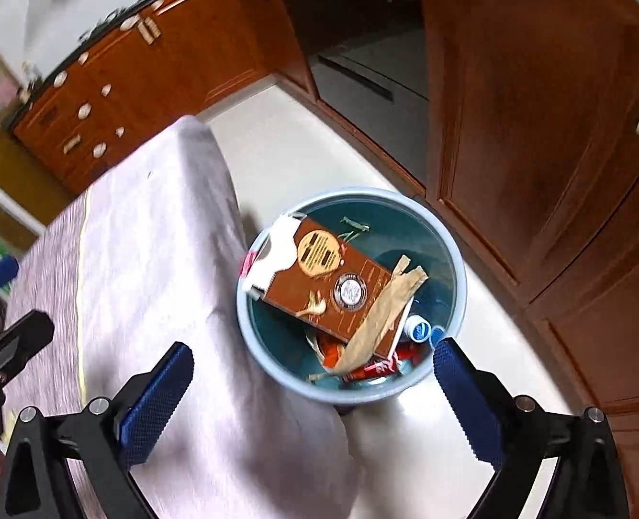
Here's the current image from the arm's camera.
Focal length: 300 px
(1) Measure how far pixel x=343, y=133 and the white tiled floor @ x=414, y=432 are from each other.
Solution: The direct distance between pixel x=343, y=133 and the white tiled floor @ x=414, y=432 works out to 1002 mm.
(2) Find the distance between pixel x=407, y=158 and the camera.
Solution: The z-distance from the camera to pixel x=407, y=158 is 701 mm.
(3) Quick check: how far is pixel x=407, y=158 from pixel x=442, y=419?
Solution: Pixel x=407, y=158 and pixel x=442, y=419 sit about 640 mm from each other.
